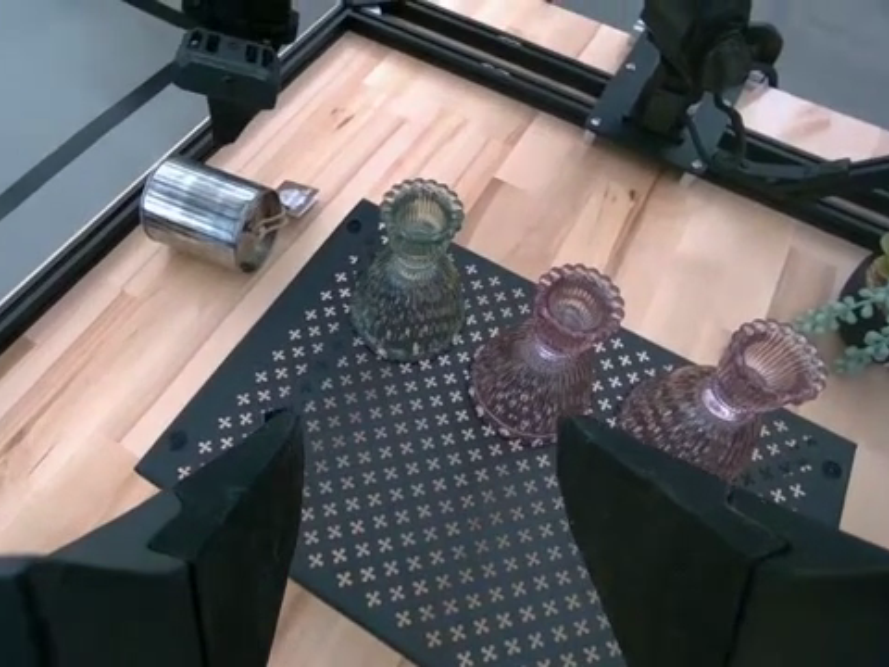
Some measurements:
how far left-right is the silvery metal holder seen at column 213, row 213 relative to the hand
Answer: Compared with the fingertips, the silvery metal holder seen at column 213, row 213 sits off to the side by 145 mm left.
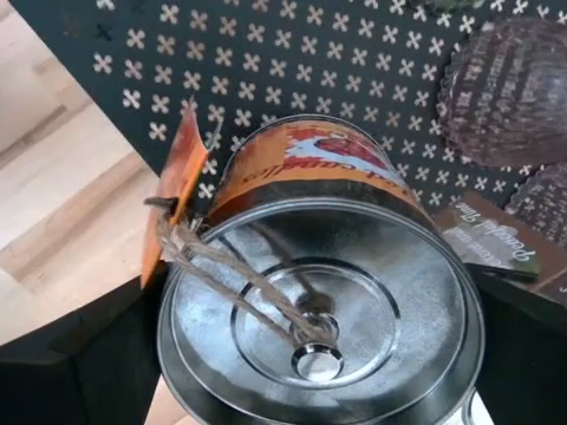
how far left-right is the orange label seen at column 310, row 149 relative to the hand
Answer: Compared with the fingertips, the orange label seen at column 310, row 149 sits off to the side by 1 mm left.
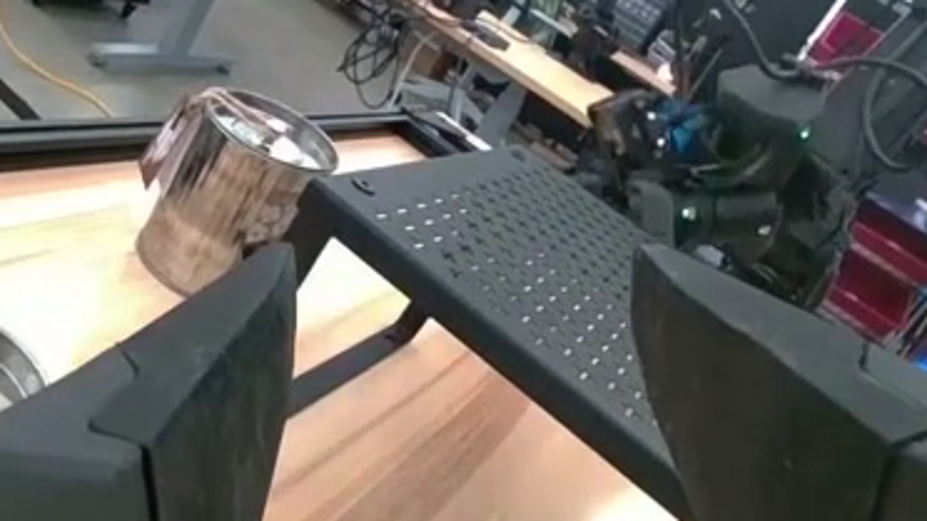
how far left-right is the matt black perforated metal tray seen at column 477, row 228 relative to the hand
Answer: Compared with the fingertips, the matt black perforated metal tray seen at column 477, row 228 sits off to the side by 19 mm right.
